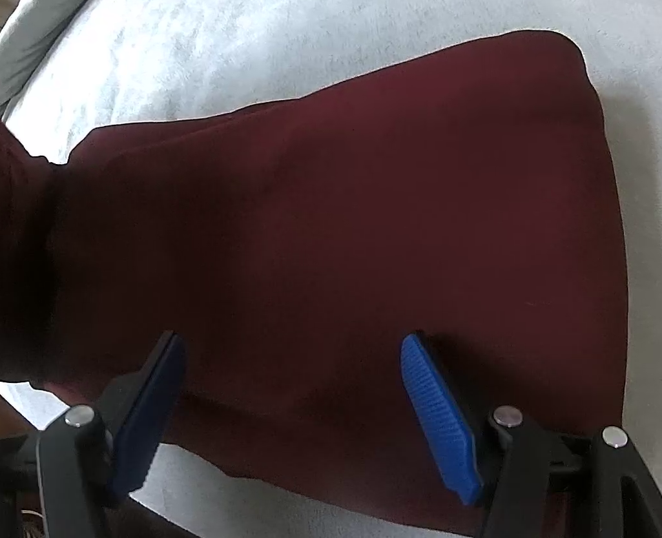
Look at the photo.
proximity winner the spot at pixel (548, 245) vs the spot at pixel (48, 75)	The spot at pixel (548, 245)
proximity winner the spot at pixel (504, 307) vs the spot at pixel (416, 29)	The spot at pixel (504, 307)
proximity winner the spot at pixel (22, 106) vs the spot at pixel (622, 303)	The spot at pixel (622, 303)
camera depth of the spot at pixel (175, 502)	20 centimetres
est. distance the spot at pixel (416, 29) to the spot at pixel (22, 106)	73 centimetres
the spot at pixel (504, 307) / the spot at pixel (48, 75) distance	75 centimetres
